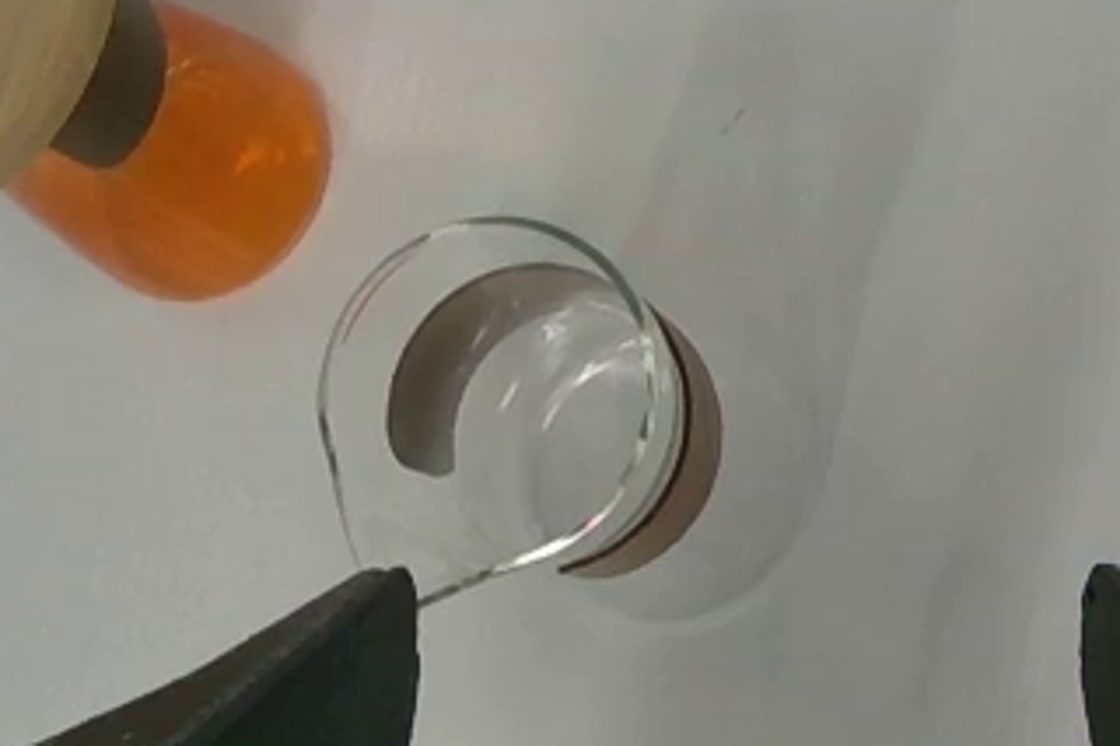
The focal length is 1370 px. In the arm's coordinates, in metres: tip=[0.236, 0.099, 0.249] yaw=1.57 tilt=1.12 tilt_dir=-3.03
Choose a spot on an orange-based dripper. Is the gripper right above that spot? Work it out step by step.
Orange-based dripper: at (183, 176)
Going straight down, the gripper lands at: (949, 686)
Offset right in the picture ≈ -0.205 m
Offset up in the picture ≈ 0.142 m
Picture right, in the arm's axes = (cos(yaw), sin(yaw)) = (cos(1.57), sin(1.57)) = (0.001, 1.000)
Picture up, in the arm's axes = (-sin(yaw), cos(yaw)) = (-1.000, 0.001)
Move = offset right × picture right + offset up × picture up = -0.205 × (0.001, 1.000) + 0.142 × (-1.000, 0.001) = (-0.142, -0.205) m
Goal = tip + move = (0.236, 0.099) + (-0.142, -0.205) = (0.094, -0.106) m
Distance to move = √((-0.142)² + (-0.205)²) = 0.249 m
Lined up (within 0.02 m)? 0.249 ≥ 0.02, so no
